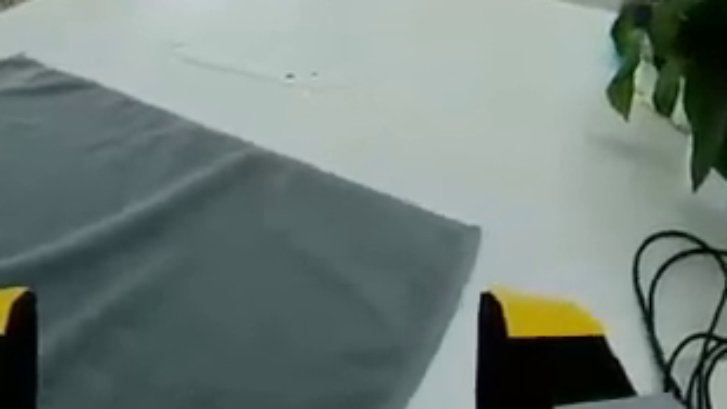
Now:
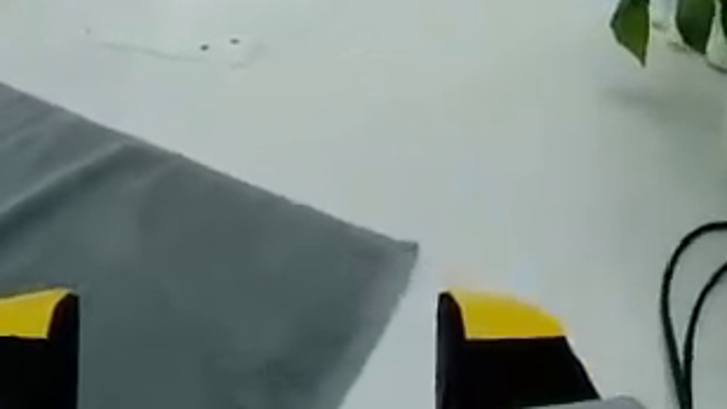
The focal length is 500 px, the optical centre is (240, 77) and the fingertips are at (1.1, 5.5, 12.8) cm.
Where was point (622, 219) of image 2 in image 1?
[601, 222]
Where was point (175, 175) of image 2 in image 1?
[301, 177]
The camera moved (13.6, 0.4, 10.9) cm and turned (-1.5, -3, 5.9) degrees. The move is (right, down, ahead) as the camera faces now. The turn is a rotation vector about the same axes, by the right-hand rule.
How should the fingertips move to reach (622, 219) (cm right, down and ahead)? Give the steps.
Same point in image 1: (601, 222)
Lens distortion: too large to triangulate
Estimated depth: about 23.0 cm
Right of the camera: about 23.3 cm
Down from the camera: about 8.7 cm
From the fingertips = (right, down, depth) - fingertips = (23.3, 8.7, 23.0) - (1.1, 5.5, 12.8) = (22.2, 3.2, 10.2) cm
Between the fingers? no
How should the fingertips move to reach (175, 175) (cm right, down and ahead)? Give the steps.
Same point in image 1: (301, 177)
Lens distortion: small
Without the rotation = (301, 177) rotated by (1.5, 3, -5.9) degrees = (337, 156)
Parallax in x = 337 - 175 = 162 px
Pixels from centre = 337 - 240 = 97 px
Depth = (focal length * move right - pixels from centre * move ahead) / parallax = (500 * 13.6 - 97 * 10.9) / 162 = (6800 - 1057.3) / 162 = 5742.7 / 162 = 35.4 cm
Right of the camera: about -4.7 cm
Down from the camera: about 7.1 cm
From the fingertips = (right, down, depth) - fingertips = (-4.7, 7.1, 35.4) - (1.1, 5.5, 12.8) = (-5.8, 1.6, 22.6) cm
Between the fingers? no
